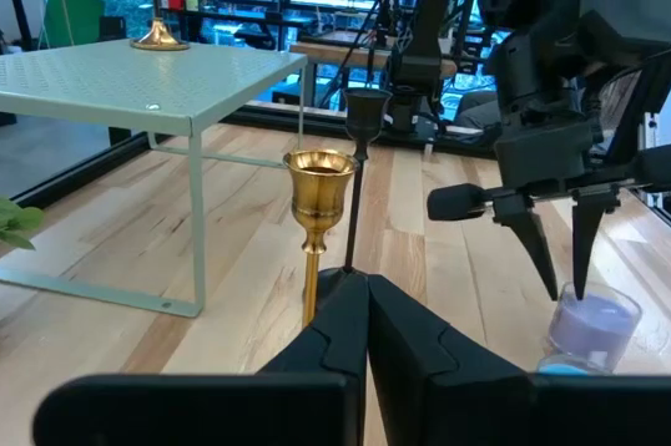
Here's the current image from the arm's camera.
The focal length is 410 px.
Considering the purple candle holder located at [595, 322] and the gold holder located at [321, 167], the object farther from the gripper's fingertips is the purple candle holder.
If the purple candle holder located at [595, 322] were picked up and set down at the black stemmed holder located at [366, 99], it would have traveled across the image to the left.
The way the purple candle holder located at [595, 322] must go, vertically in the frame, to land at the black stemmed holder located at [366, 99] is up.
